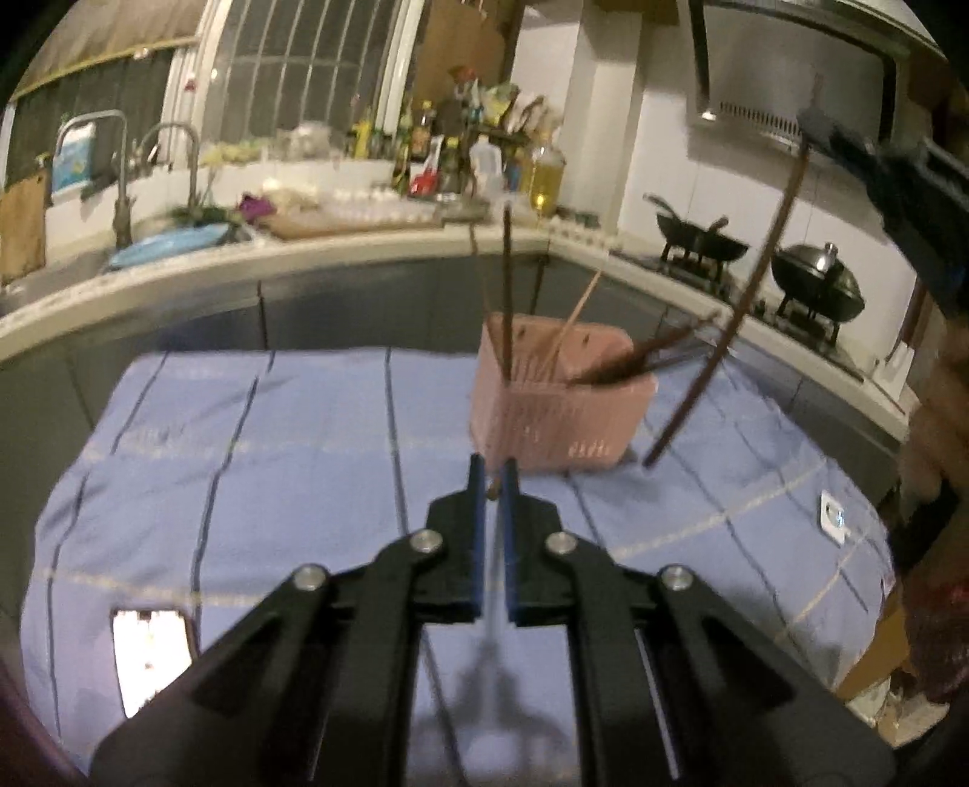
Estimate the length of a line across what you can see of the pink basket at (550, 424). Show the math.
Real size ≈ 14.8 cm
Opposite edges: (554, 470), (572, 328)
Size in the image = √((572 - 554)² + (470 - 328)²) = 143 px
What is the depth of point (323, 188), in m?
0.936
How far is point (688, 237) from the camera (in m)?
0.848
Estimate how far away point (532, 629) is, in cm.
22.0
